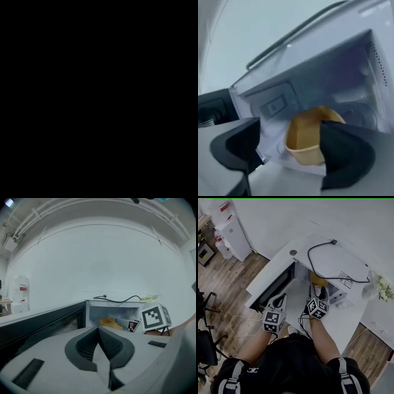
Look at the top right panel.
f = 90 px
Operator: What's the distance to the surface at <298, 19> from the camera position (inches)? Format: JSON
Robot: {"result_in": 14.7}
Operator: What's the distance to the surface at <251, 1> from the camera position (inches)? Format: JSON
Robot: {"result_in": 17.5}
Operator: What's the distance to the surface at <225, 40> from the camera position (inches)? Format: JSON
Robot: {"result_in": 32.2}
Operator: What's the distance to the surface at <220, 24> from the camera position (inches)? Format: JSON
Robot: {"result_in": 31.1}
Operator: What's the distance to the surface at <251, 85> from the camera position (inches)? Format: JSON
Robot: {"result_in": 6.8}
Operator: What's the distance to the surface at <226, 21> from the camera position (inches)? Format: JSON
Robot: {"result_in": 27.4}
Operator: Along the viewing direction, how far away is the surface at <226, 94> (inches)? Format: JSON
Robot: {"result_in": 8.2}
